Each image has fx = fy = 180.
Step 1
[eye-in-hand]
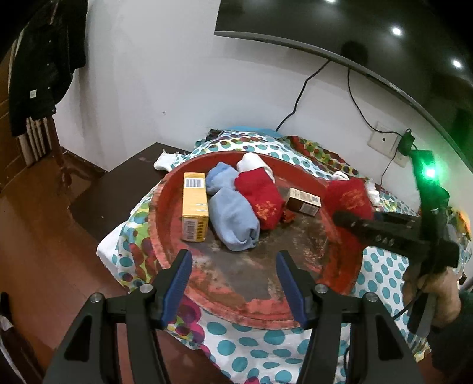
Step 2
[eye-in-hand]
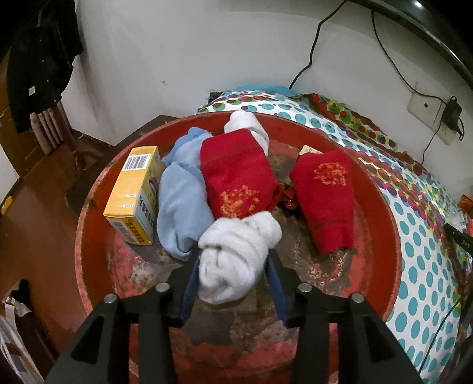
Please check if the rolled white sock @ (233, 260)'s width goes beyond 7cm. No.
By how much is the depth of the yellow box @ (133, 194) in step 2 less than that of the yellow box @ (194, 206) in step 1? 8.3cm.
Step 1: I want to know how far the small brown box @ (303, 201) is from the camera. 29.6cm.
